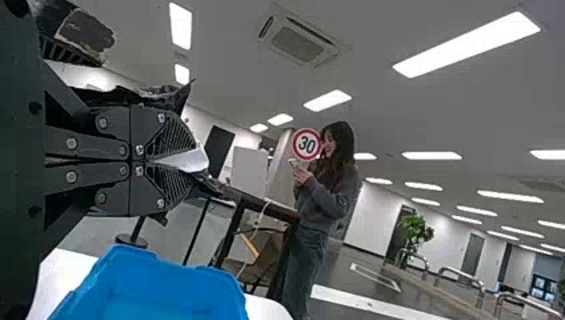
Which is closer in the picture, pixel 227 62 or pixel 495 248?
pixel 227 62

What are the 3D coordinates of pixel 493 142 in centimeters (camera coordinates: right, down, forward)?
(279.5, -22.8, 386.9)

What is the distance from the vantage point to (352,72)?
3543 millimetres

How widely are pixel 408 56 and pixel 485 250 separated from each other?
19.152ft

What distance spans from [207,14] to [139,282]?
3.475 m

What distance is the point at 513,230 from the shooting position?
6.399 meters

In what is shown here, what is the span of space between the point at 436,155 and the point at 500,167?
92.2cm

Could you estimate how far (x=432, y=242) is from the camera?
6.936 m

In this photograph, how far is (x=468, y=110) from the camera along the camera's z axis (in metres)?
3.377

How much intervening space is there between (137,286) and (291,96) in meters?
4.598

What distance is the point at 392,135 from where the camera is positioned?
5.006m

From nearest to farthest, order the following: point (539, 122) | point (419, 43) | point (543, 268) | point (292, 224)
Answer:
point (292, 224) < point (419, 43) < point (539, 122) < point (543, 268)

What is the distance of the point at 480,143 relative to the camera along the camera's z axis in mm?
4037

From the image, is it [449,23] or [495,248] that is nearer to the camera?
[449,23]

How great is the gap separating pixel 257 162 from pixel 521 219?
7237 mm

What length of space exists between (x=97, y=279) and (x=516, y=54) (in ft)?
10.073

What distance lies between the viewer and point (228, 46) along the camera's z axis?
153.86 inches

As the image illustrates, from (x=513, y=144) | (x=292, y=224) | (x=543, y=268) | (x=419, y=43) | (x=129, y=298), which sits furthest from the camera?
(x=543, y=268)

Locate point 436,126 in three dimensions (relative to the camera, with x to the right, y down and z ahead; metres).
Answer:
(2.107, -0.463, 4.049)

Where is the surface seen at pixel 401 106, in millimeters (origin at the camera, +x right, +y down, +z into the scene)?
(1558, -716, 3902)

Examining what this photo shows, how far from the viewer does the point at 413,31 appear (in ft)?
8.310

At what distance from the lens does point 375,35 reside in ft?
9.056

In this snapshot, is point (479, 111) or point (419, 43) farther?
point (479, 111)
